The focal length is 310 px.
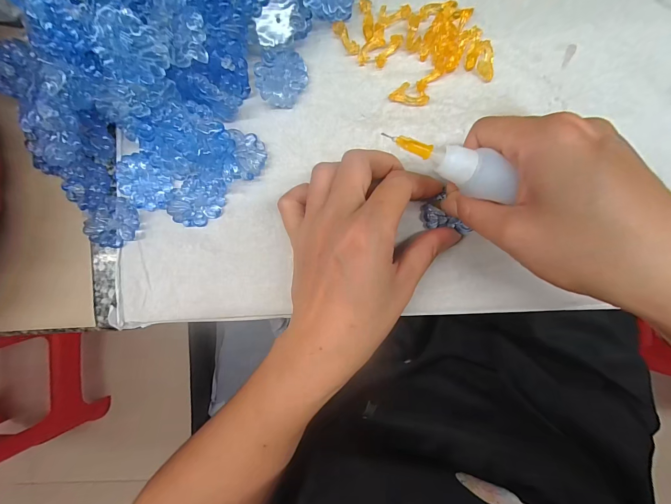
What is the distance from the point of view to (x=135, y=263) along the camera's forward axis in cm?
20.4

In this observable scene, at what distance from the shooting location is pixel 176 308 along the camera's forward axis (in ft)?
0.670

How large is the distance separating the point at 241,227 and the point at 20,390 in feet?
4.650

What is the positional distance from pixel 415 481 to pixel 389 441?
0.165 ft

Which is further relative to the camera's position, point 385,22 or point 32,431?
point 32,431

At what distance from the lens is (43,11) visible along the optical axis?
0.158 meters

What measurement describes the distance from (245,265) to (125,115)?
0.107 m

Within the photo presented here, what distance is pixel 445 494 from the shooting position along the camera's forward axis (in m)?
0.182

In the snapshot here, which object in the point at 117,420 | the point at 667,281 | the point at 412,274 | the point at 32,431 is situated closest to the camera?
the point at 667,281

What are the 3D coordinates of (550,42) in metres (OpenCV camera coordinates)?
(0.131, -0.128, 0.190)

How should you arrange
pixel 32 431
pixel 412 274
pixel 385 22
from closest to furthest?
1. pixel 412 274
2. pixel 385 22
3. pixel 32 431

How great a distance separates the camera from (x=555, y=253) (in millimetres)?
122

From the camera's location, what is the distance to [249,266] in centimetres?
20.4

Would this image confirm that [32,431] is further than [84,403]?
No

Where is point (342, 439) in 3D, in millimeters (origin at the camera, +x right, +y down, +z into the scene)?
(5, 144, 240)

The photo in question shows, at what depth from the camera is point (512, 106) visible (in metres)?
0.193

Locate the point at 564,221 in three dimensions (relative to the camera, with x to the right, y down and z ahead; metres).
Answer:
(0.087, -0.012, 0.118)

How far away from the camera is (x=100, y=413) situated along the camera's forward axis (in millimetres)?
967

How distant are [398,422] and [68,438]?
44.62 inches

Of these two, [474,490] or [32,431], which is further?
[32,431]

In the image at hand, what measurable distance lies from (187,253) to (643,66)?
30.3 centimetres

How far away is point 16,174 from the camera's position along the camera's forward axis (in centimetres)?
21.2

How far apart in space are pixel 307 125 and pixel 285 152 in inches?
0.87
